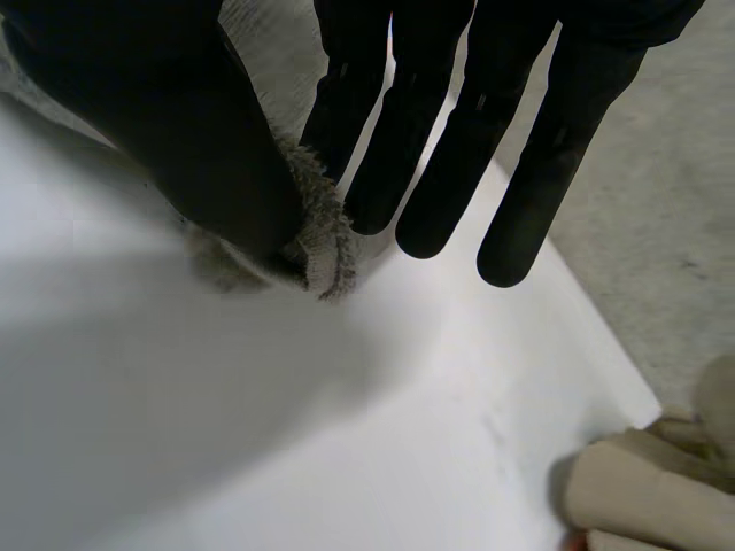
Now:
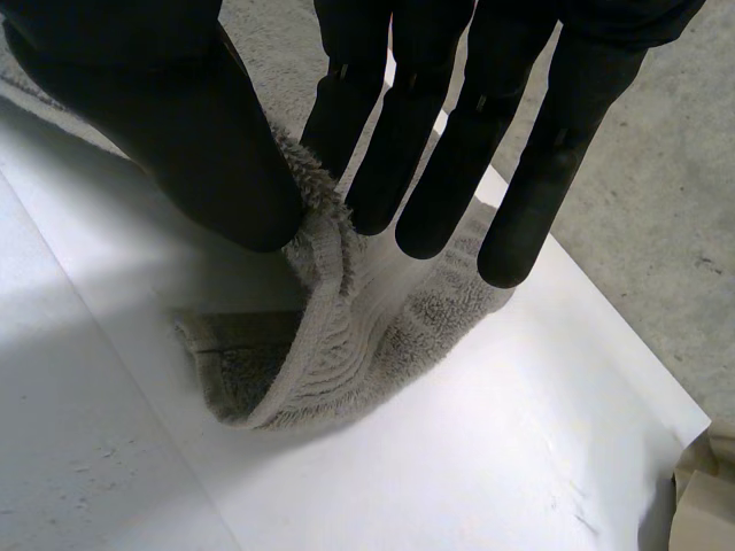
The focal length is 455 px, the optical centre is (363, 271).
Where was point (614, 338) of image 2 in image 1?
[586, 326]
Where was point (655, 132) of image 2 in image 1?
[652, 130]
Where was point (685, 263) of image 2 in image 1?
[669, 266]
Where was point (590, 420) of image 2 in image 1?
[531, 365]
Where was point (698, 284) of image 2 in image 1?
[681, 288]
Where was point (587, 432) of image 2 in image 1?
[524, 371]
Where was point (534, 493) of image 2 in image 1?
[442, 384]
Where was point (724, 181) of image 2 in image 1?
[715, 185]
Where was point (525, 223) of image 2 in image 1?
on the gripper
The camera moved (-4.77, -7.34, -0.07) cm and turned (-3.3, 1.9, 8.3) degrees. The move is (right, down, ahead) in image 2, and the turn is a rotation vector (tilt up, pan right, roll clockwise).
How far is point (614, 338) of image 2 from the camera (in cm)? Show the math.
Same point in image 1: (586, 326)
Lens distortion: small
With the camera's turn undone = (586, 326) rotated by (3.3, -1.9, -8.3) degrees = (571, 268)
Shift in y = 268 − 338 = -70 px
Pixels from centre = 268 − 271 = -3 px
Depth = (focal length × move down − pixels from centre × move ahead) ÷ shift = (455 × (-7.34) − (-3) × (-0.07)) ÷ (-70) = (-3339.7 − 0.21) ÷ (-70) = -3339.91 ÷ (-70) = 47.7 cm
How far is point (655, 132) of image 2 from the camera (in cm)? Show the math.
Same point in image 1: (652, 130)
Lens distortion: small
With the camera's turn undone = (652, 130) rotated by (3.3, -1.9, -8.3) degrees = (612, 64)
Shift in y = 64 − 132 = -68 px
Pixels from centre = 64 − 271 = -207 px
Depth = (focal length × move down − pixels from centre × move ahead) ÷ shift = (455 × (-7.34) − (-207) × (-0.07)) ÷ (-68) = (-3339.7 − 14.49) ÷ (-68) = -3354.19 ÷ (-68) = 49.3 cm
